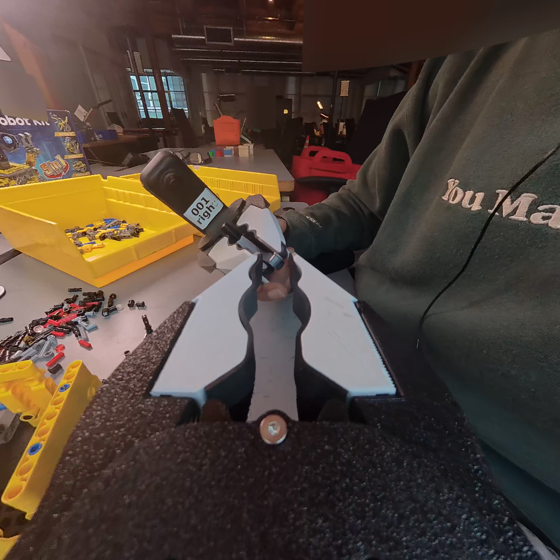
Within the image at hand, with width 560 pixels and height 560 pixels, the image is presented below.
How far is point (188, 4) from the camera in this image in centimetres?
385.8

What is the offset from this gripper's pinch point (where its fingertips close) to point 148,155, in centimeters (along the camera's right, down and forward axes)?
(-56.1, -51.3, 84.5)

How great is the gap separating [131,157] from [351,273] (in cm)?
94.4

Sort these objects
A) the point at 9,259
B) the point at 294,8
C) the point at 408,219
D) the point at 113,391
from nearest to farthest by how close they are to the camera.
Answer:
the point at 113,391 < the point at 408,219 < the point at 9,259 < the point at 294,8

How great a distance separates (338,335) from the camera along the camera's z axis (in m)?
0.081

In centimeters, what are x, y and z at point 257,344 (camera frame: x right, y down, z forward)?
(-2.5, 7.2, 26.1)

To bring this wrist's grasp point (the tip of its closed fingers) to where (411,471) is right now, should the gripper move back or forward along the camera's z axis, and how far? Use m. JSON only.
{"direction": "back", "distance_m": 0.107}

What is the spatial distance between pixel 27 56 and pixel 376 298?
886 millimetres

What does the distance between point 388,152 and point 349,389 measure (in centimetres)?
35.0

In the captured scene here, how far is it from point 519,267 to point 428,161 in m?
0.141

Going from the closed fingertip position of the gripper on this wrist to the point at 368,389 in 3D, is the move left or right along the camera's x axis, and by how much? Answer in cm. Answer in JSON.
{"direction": "right", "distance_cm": 2.4}

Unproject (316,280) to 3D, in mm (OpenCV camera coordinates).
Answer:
(17, 0, 109)

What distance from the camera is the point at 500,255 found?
0.161 meters

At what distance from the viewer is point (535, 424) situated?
0.132 m

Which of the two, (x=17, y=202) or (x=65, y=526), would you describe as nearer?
(x=65, y=526)

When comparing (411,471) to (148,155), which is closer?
(411,471)

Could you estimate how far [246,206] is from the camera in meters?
0.240

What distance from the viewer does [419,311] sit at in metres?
0.213

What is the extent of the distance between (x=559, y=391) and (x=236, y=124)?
3373 mm

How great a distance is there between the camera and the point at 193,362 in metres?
0.071

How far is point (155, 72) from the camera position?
14.106 feet

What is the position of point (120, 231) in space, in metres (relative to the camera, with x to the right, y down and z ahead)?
(-0.339, -0.103, 0.500)

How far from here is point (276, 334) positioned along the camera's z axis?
0.274 metres

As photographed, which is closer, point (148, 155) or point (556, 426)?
point (556, 426)

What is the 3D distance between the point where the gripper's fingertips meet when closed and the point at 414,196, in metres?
0.187

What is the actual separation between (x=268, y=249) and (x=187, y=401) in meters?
0.114

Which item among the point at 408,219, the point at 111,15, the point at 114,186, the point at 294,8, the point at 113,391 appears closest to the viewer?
the point at 113,391
